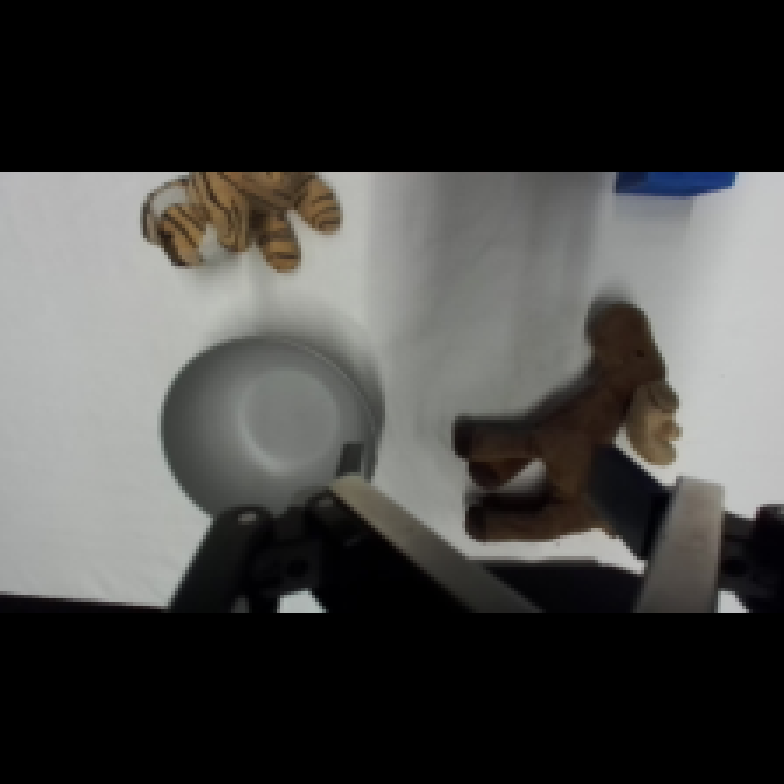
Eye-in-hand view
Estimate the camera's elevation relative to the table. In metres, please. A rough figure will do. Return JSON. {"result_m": 0.36}
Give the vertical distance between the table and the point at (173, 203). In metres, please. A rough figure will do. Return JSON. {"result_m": 0.05}
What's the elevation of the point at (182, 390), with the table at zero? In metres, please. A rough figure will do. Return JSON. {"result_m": 0.05}
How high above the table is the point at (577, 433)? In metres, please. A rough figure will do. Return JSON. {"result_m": 0.04}
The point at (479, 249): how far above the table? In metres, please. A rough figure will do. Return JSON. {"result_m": 0.00}
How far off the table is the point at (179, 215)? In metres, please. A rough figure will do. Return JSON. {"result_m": 0.05}
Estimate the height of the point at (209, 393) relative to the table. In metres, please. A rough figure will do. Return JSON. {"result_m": 0.03}
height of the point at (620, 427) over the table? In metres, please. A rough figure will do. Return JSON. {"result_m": 0.04}
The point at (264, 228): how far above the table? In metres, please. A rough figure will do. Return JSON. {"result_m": 0.02}
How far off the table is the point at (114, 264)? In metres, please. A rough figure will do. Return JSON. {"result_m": 0.00}
